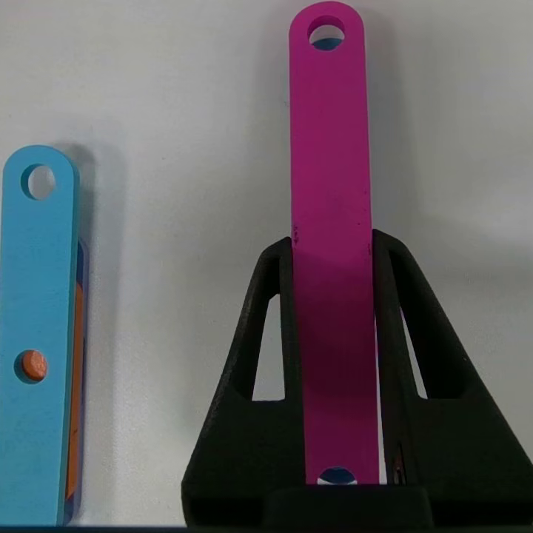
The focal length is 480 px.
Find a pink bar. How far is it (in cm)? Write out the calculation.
Position in the image: (329, 148)
Edge pixels: (291, 245), (371, 242)
Apparent size = sqrt((371 - 291)**2 + (245 - 242)**2) = 80 px
Physical size ~ 2.0 cm
Depth = focal length * physical size / apparent size = 480 * 2.0 / 80 = 12.0 cm
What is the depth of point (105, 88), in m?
0.14
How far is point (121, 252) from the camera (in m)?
0.14
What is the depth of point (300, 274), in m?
0.12
